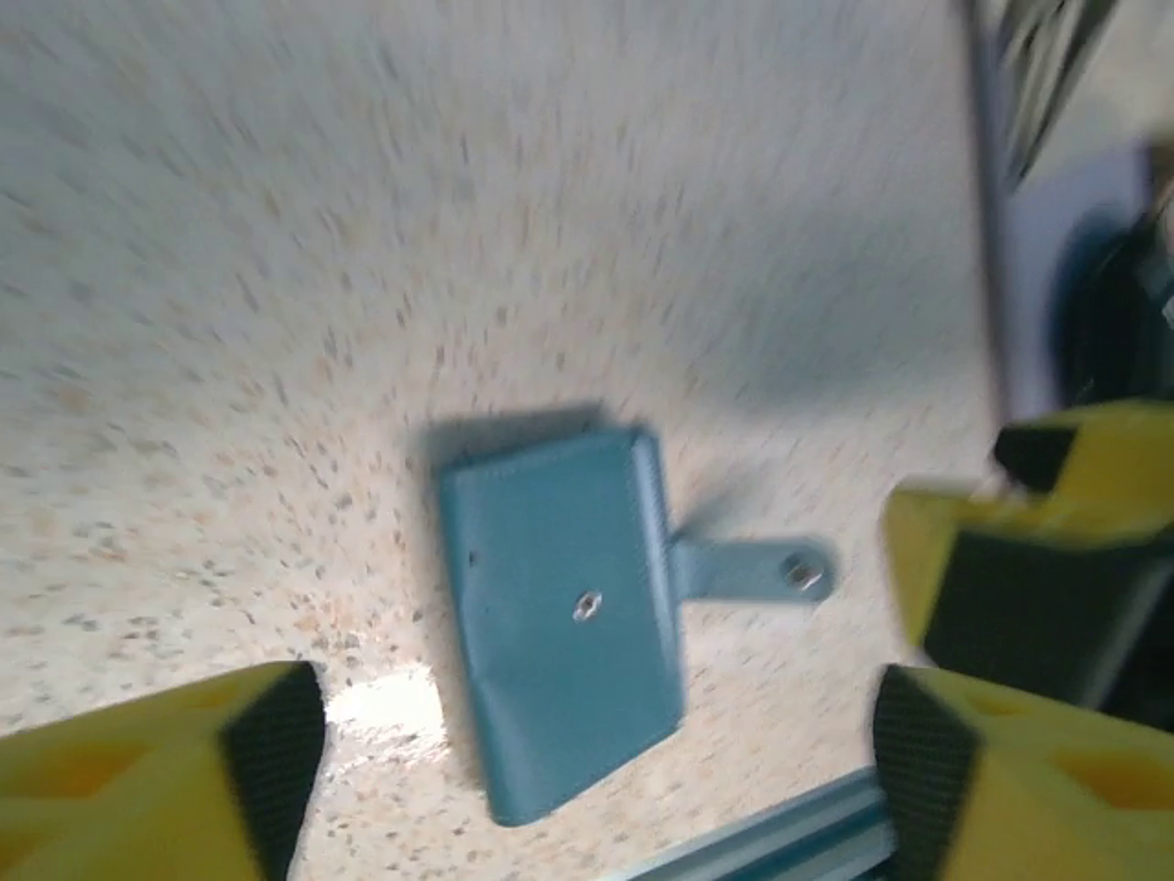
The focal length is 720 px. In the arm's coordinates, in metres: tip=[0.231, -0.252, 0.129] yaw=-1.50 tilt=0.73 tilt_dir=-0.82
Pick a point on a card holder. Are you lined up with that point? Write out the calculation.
Card holder: at (573, 577)
Going straight down, the gripper lands at: (345, 550)
Gap right in the image ≈ 0.062 m
Gap up in the image ≈ -0.011 m
Image right, in the arm's axes = (cos(yaw), sin(yaw)) = (cos(-1.50), sin(-1.50)) = (0.071, -0.997)
Image up, in the arm's axes = (-sin(yaw), cos(yaw)) = (0.997, 0.071)
Move = gap right · image right + gap up · image up = 0.062 · (0.071, -0.997) + (-0.011) · (0.997, 0.071) = (-0.007, -0.063) m
Goal = tip + move = (0.231, -0.252) + (-0.007, -0.063) = (0.224, -0.315) m
Distance to move = √((-0.007)² + (-0.063)²) = 0.063 m
Lined up (within 0.02 m)? 0.063 ≥ 0.02, so no
